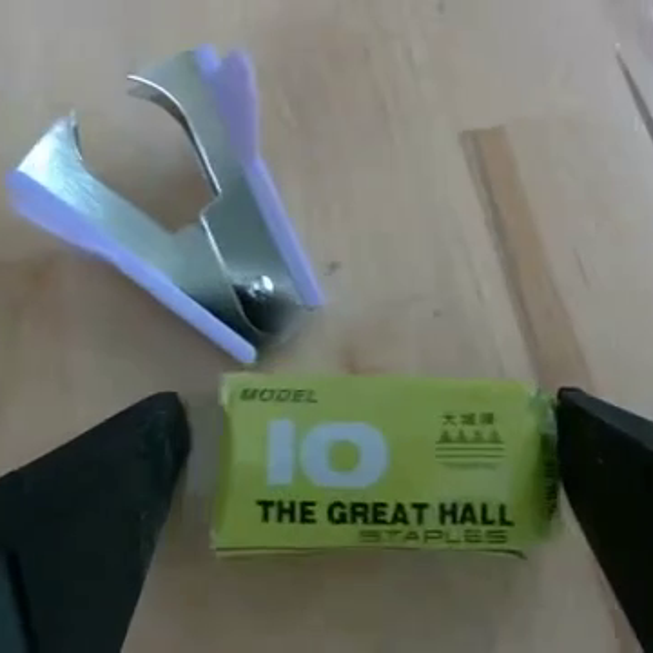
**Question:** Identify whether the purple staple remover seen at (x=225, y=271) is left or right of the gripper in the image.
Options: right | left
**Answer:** left

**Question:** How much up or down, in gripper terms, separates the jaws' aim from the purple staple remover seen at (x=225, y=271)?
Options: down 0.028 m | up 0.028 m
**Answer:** up 0.028 m

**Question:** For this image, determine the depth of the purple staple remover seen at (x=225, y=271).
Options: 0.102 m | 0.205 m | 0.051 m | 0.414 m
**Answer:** 0.102 m

